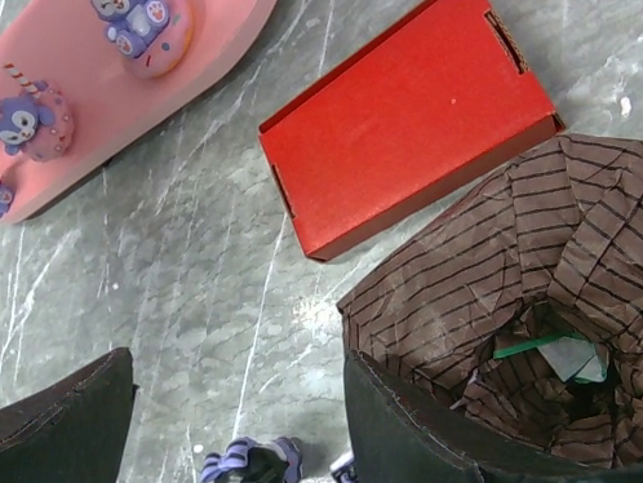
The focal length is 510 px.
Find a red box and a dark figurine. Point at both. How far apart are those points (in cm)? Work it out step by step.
Red box: at (439, 101), depth: about 23.1 cm
Dark figurine: at (252, 473), depth: about 24.8 cm
Offset across the image: about 19.6 cm
Depth offset = 24.8 - 23.1 = 1.7 cm
Straight-line distance = sqrt(offset across the image^2 + depth offset^2) = sqrt(19.6^2 + 1.7^2) = 19.7 cm
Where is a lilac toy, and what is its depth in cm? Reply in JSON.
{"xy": [137, 17], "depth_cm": 31.2}
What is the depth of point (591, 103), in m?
0.218
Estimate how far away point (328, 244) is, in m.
0.264
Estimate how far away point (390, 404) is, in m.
0.099
